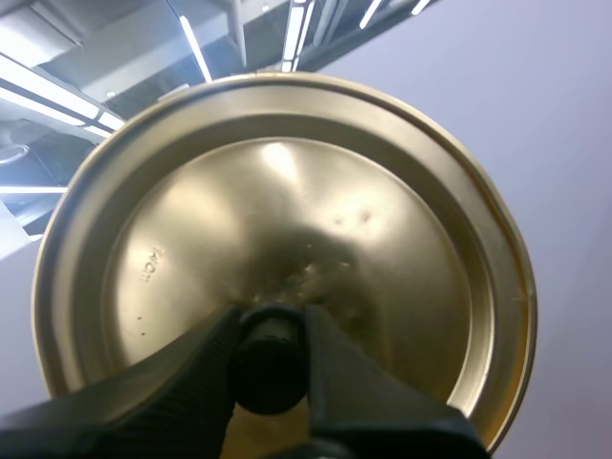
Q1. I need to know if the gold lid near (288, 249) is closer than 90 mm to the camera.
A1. No.

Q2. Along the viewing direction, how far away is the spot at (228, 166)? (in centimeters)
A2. Roughly 14.9 cm.

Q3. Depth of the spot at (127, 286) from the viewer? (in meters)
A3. 0.150 m from the camera.

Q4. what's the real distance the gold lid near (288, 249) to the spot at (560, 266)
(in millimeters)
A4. Looks like 417 mm.

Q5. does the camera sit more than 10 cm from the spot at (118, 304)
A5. Yes.

